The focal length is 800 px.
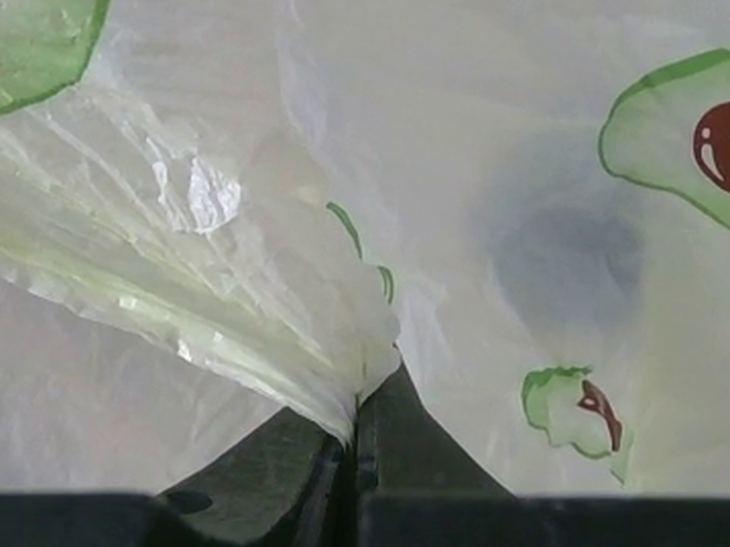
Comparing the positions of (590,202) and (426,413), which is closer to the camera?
(426,413)

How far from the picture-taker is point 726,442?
0.24m

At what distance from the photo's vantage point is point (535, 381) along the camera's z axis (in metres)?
0.25

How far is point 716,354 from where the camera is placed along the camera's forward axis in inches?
9.70

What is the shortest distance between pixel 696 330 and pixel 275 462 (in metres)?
0.20

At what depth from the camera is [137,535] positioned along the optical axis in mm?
34

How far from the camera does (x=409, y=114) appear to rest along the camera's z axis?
0.26 metres

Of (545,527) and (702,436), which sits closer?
(545,527)

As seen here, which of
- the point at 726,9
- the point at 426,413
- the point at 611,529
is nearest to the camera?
the point at 611,529

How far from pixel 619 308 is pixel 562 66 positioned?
80 millimetres

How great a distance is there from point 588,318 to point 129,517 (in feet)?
0.78

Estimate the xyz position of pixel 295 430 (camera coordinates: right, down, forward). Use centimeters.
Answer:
(-0.9, 2.0, 10.1)

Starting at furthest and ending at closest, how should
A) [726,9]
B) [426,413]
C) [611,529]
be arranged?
1. [726,9]
2. [426,413]
3. [611,529]

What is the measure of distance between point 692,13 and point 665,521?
23.8cm

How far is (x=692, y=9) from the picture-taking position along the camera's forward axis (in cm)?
23.6

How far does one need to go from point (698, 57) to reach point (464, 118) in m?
0.07

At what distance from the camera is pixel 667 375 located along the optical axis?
251mm

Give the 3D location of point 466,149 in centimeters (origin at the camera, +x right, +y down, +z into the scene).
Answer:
(3.3, -4.0, 25.7)

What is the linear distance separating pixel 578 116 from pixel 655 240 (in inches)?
1.83

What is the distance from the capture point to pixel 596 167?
9.92 inches

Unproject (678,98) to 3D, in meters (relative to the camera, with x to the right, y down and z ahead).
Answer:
(0.096, -0.054, 0.240)

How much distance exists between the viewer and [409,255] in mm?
253
